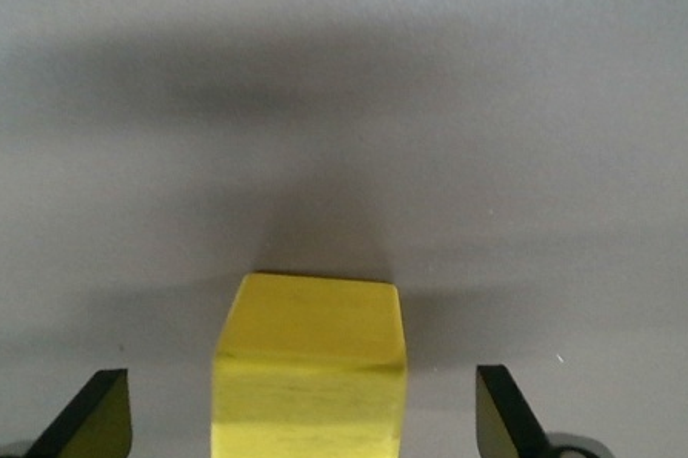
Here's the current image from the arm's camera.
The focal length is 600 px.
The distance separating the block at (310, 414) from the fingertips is 0.012 meters.
